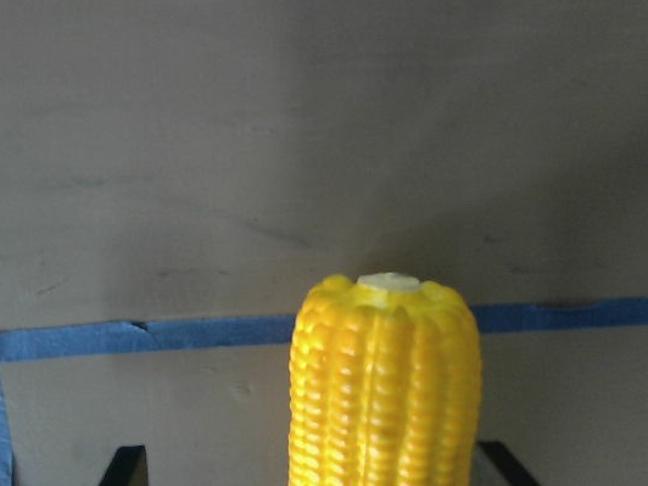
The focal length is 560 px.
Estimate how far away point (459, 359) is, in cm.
13.7
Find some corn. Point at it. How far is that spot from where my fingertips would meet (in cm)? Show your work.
Where the fingertips would meet: at (305, 460), depth ≈ 16.0 cm
Corn: at (386, 344), depth ≈ 13.4 cm
Forward = object depth − fingertip depth = 13.4 − 16.0 = -2.6 cm
Right of the fingertips ≈ 1.7 cm
Down from the fingertips ≈ -3.7 cm
Distance = √(forward² + right² + down²) = √((-2.6)² + 1.7² + (-3.7)²) = 4.8 cm
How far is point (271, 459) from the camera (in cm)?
19.1
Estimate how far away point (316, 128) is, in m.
0.164
